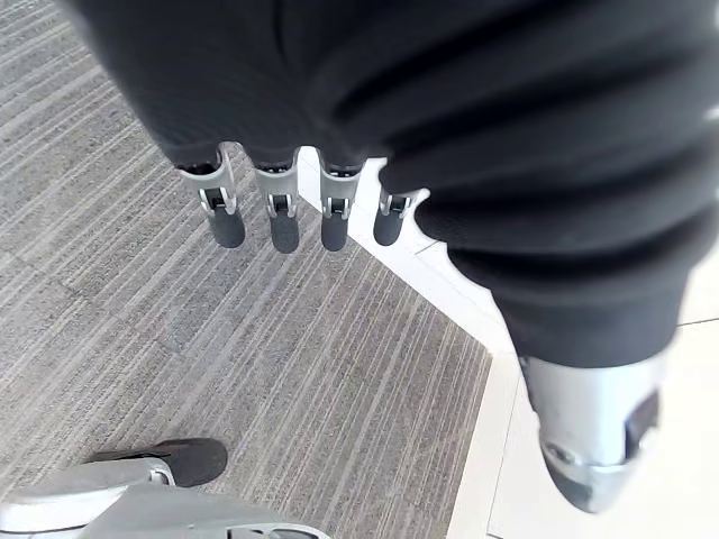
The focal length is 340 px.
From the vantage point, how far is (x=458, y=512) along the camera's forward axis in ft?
2.352

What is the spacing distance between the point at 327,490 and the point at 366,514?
0.313ft

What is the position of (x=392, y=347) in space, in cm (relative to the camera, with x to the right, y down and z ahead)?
(5.5, 15.4, 77.0)

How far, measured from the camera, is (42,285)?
0.507 metres

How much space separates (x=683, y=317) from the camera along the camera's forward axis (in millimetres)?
600

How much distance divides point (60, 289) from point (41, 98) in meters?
0.336

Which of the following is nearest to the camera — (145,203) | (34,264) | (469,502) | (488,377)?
(34,264)

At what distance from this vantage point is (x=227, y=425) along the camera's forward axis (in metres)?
0.575

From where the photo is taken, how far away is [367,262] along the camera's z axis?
0.800 m

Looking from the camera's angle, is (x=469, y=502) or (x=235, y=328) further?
(x=469, y=502)

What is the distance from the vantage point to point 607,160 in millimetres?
47

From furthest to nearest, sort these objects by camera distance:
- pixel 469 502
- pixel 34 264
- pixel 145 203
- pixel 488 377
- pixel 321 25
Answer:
pixel 488 377 → pixel 469 502 → pixel 145 203 → pixel 34 264 → pixel 321 25

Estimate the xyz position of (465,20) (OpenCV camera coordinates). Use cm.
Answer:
(1.2, -3.1, 4.1)

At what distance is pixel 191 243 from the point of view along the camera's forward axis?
62.5 centimetres

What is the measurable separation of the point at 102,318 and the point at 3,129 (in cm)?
34.0

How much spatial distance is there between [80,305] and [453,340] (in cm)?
74.2

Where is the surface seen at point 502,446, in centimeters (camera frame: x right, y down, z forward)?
(28.8, 35.8, 73.3)

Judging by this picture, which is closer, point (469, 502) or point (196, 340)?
point (196, 340)

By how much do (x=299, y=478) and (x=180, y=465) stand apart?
0.204 meters

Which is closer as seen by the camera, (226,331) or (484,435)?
(226,331)

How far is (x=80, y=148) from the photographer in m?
0.579

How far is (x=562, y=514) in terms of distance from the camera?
570 millimetres

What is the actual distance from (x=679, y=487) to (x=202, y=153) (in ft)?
2.334
